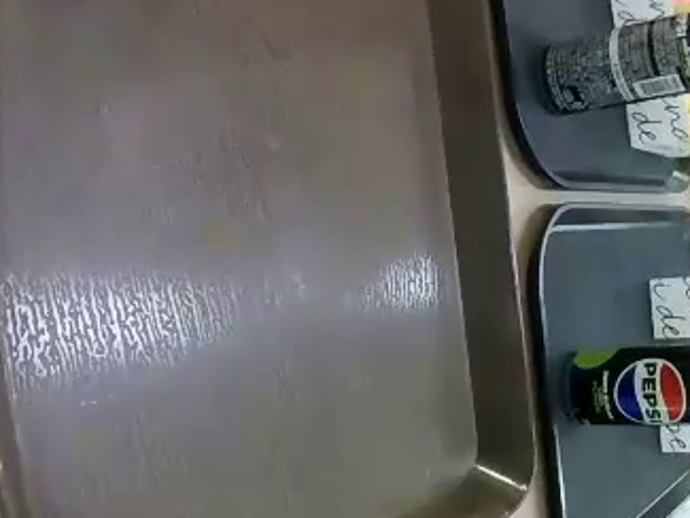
### Tell me the distance between the camera and the spot at pixel x=332, y=395. Measure in millimetres.
332 mm

### From the camera's point of view, which is nearer: the spot at pixel x=321, y=374 or the spot at pixel x=122, y=257?
The spot at pixel x=122, y=257

### depth of the spot at pixel x=688, y=77
Measure in millimetres.
451 mm

### What's the depth to the spot at pixel x=149, y=381 (millimetres)?
269 mm

### Is the spot at pixel x=489, y=43 farther from the camera than the spot at pixel x=332, y=219?
Yes

